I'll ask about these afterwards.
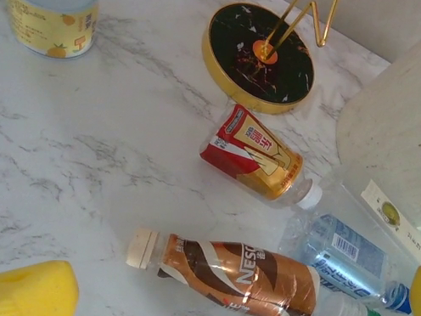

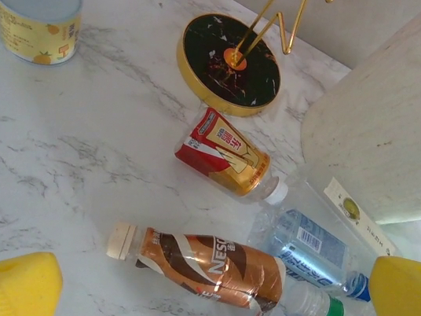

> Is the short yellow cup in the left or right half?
Left.
